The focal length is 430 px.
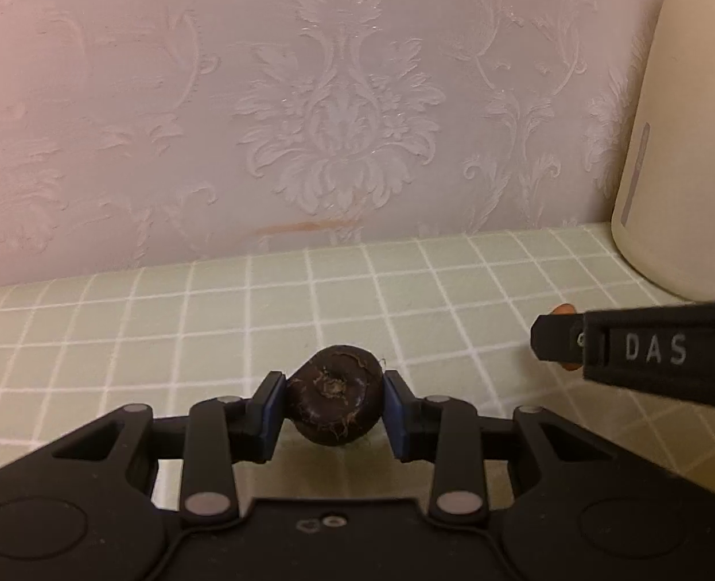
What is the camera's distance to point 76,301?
237mm

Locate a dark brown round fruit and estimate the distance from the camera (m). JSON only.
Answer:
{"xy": [337, 404], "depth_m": 0.137}

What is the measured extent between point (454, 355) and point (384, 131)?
153 mm

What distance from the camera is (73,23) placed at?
18.2cm

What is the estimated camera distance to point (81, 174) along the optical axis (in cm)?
24.1

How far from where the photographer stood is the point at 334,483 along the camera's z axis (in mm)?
156

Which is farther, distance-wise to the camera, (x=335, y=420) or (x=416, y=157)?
(x=416, y=157)

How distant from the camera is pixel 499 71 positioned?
10.10 inches

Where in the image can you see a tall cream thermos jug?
(700, 119)

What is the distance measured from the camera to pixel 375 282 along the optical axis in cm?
25.8

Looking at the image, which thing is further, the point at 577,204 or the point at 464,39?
the point at 577,204

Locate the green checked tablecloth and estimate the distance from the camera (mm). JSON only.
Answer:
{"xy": [230, 315], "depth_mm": 232}

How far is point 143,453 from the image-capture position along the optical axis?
0.253ft

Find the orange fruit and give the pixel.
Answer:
[564, 308]

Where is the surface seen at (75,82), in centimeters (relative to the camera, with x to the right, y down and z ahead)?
(-17.8, -13.1, 20.5)

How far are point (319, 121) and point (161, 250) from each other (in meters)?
0.145

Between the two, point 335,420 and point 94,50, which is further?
point 94,50

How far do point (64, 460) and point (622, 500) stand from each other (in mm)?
99

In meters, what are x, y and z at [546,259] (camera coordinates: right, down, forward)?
(0.133, -0.021, 0.281)

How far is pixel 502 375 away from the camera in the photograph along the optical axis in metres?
0.201

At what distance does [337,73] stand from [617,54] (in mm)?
226
